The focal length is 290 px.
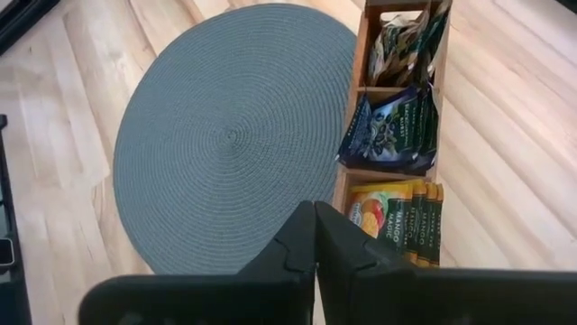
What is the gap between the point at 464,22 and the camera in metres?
0.297

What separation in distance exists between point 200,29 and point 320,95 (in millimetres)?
217

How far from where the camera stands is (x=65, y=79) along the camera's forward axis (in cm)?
50.1

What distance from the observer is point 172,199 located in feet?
1.198

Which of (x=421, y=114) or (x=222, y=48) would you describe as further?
(x=222, y=48)

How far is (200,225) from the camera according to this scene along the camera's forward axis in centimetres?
34.3

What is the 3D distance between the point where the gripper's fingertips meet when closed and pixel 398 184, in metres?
0.145

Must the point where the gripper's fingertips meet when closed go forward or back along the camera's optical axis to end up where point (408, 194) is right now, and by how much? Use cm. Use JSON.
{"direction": "forward", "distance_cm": 11.1}

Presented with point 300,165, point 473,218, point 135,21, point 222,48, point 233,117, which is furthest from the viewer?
point 135,21

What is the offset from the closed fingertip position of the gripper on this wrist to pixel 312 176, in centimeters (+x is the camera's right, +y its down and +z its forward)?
(1.7, -0.5, 20.3)

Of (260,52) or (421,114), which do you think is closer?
(421,114)

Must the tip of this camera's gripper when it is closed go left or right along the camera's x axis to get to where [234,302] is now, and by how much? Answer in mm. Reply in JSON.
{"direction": "left", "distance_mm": 17}

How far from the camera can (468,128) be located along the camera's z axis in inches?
10.77

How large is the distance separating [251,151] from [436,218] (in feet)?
0.696

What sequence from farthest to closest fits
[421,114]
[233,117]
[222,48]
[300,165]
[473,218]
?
[222,48] → [233,117] → [300,165] → [473,218] → [421,114]

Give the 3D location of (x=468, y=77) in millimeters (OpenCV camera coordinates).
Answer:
(179, -85, 284)

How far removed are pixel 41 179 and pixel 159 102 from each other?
0.799 feet

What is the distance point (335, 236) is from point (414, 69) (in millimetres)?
201

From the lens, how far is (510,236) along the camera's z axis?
24.3 cm

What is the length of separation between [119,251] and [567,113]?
0.502 metres

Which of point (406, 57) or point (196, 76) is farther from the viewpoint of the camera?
point (196, 76)

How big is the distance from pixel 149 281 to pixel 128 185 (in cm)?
41.2

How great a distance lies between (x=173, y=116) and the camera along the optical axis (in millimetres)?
396

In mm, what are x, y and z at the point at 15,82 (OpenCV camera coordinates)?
(-514, -154, 550)

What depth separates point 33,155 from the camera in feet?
1.580

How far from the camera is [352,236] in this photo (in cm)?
7.5

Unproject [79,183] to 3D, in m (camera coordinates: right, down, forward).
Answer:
(-0.307, 0.030, 0.430)
